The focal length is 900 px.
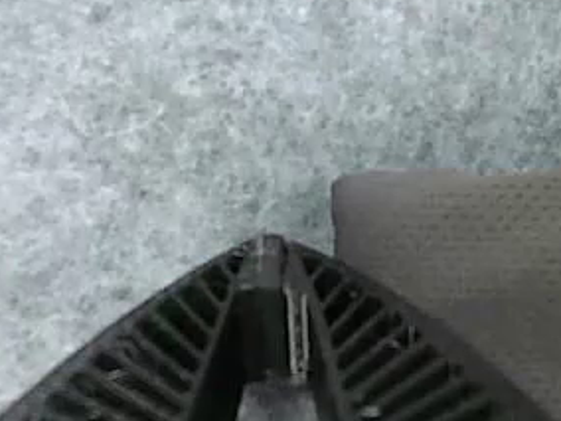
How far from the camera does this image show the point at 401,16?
0.386 ft

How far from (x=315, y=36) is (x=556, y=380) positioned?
0.180 feet

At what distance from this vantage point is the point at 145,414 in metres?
0.10

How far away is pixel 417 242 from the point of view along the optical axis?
0.384 feet

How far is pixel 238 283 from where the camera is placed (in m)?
0.11

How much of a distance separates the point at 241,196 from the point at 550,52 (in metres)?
0.05

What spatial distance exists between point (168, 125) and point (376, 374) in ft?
0.14

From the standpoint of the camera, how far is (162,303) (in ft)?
0.36

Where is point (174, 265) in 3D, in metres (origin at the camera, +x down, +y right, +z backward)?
(0.007, -0.014, -0.121)

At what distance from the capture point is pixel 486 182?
0.12 meters

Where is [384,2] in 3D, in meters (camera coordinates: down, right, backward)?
(-0.028, 0.014, -0.117)

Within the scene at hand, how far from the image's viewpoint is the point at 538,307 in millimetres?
117

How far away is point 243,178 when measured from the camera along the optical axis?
120 millimetres

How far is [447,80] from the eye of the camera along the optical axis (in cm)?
11.9

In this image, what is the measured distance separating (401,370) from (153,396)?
2.7 centimetres

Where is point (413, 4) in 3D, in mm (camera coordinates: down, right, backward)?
(-27, 18, -118)

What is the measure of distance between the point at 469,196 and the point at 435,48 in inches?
0.80

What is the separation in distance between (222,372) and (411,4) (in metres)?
0.05
